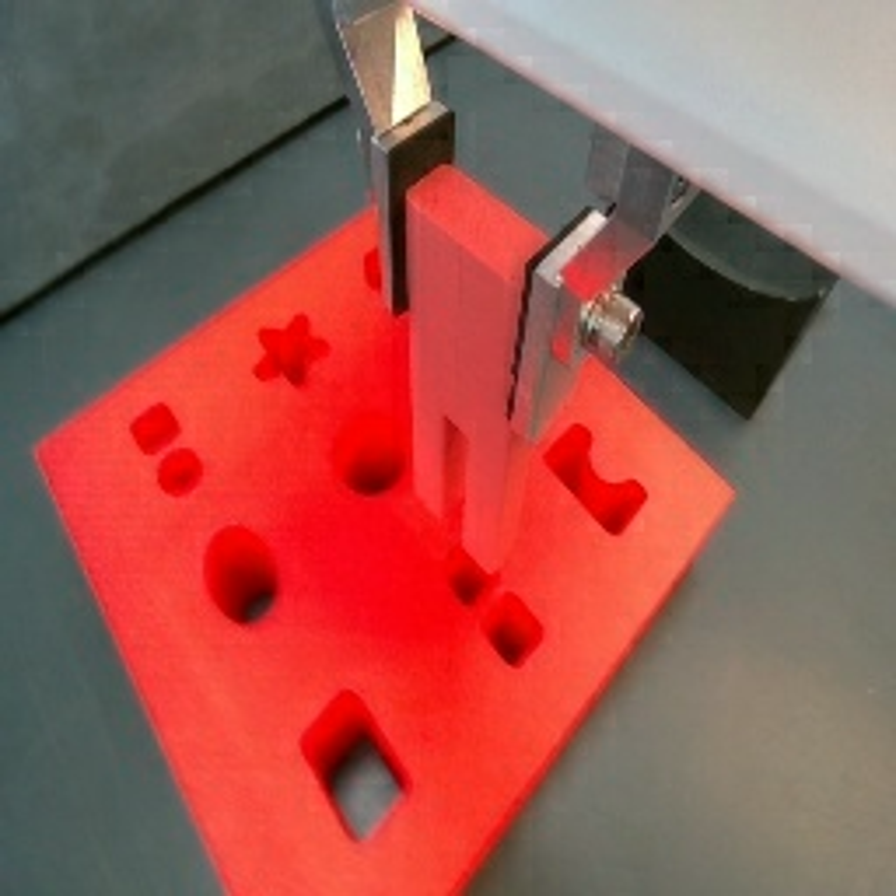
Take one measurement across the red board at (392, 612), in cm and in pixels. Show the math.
Actual size ≈ 24.2 cm
Opposite edges: (95, 404), (567, 736)
Apparent size = √((567 - 95)² + (736 - 404)²) = 577 px
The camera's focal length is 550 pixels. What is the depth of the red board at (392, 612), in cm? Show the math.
Distance = focal length × actual size / apparent size = 550 × 24.2 / 577 = 23.1 cm
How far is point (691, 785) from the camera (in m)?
0.235
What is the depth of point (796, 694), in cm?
25.2
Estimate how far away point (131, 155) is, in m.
0.383
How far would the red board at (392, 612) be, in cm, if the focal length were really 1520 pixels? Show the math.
Distance = focal length × actual size / apparent size = 1520 × 24.2 / 577 = 63.8 cm
